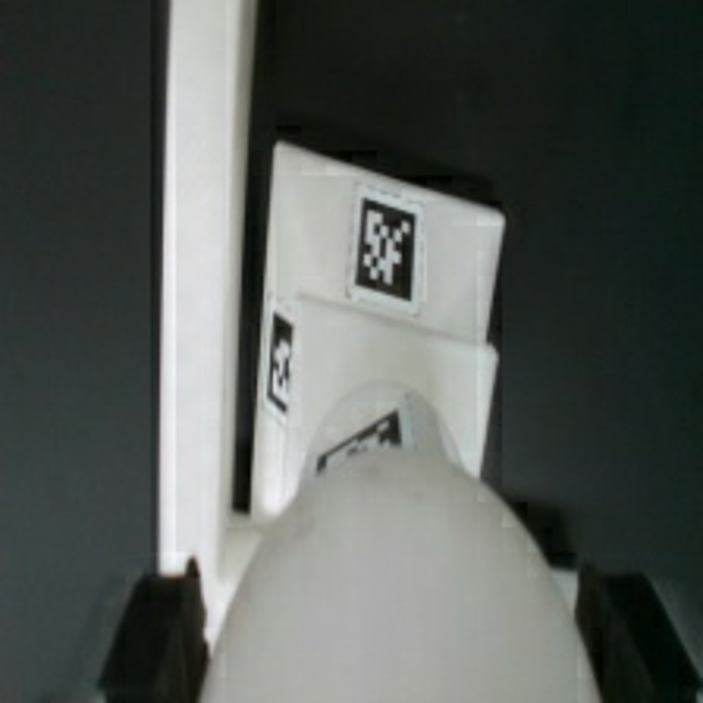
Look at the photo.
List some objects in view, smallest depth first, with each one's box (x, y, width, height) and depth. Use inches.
white box: [254, 295, 245, 220], 5.2 in
white plastic bar: [160, 0, 97, 640], 5.8 in
white box: [264, 144, 241, 198], 6.9 in

